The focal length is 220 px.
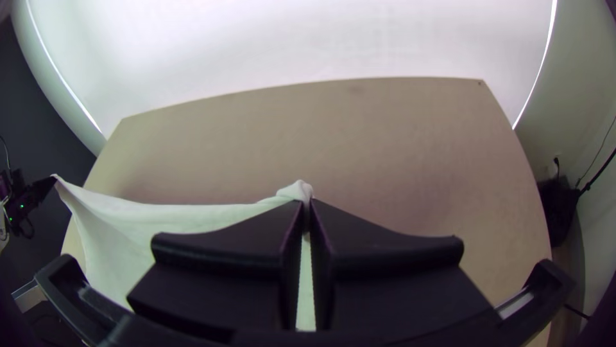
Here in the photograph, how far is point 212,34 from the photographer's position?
0.42 metres

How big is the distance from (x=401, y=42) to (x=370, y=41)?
2.61 inches

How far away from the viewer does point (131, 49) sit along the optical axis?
445 millimetres

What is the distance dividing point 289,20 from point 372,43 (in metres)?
0.18

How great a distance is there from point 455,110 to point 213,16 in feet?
1.73

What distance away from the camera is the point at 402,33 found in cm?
37.5

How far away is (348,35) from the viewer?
1.316 ft

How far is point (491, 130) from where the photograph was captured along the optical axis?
28.6cm

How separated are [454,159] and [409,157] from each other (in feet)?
0.24

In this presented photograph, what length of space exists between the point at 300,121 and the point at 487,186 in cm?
33.3

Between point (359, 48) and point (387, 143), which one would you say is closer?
point (387, 143)

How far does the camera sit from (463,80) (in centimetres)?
37.6

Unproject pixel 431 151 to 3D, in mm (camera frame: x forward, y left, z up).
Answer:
(297, -189, -7)

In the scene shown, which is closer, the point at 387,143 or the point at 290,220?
the point at 290,220

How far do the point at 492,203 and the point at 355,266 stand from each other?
0.31 metres

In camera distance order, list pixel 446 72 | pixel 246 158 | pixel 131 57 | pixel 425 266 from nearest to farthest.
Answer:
1. pixel 425 266
2. pixel 246 158
3. pixel 446 72
4. pixel 131 57

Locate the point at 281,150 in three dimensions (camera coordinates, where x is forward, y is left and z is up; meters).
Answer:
(0.366, 0.042, -0.006)

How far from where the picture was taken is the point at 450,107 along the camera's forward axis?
0.34m

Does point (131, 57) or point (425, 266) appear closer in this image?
point (425, 266)

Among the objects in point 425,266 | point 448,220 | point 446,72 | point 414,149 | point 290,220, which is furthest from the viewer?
point 446,72

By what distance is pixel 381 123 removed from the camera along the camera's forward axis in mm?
353

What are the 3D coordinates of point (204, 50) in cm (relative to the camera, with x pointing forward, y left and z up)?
(45.8, 24.9, 23.3)

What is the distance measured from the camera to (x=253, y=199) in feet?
1.04
